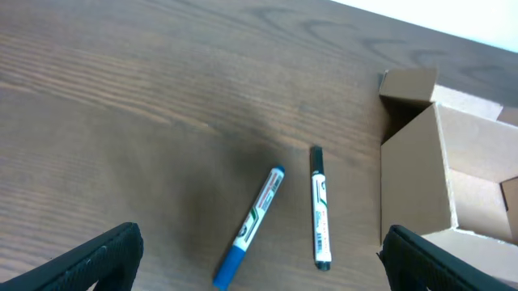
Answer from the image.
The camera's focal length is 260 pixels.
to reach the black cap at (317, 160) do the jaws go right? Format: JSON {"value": true}
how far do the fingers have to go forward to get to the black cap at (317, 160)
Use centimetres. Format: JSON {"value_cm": 21}
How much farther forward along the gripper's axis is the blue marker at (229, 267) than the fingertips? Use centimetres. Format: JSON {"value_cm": 10}
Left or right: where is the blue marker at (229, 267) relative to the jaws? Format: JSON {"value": "left"}
